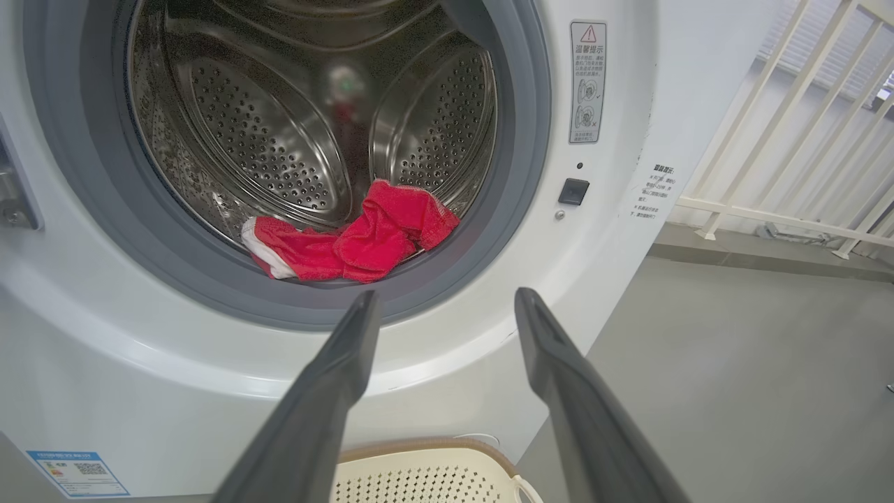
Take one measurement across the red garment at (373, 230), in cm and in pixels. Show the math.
Real span ~ 18.5 cm
Edges: (261, 266), (446, 208)
Apparent span = sqrt((446 - 261)**2 + (266 - 208)**2) = 194 px
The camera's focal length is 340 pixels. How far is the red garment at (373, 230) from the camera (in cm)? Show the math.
Depth = focal length * real span / apparent span = 340 * 18.5 / 194 = 32.4 cm
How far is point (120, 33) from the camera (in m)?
0.193
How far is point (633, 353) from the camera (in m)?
0.806
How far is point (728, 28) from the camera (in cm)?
21.3
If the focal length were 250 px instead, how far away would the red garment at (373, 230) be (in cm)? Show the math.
Depth = focal length * real span / apparent span = 250 * 18.5 / 194 = 23.8 cm
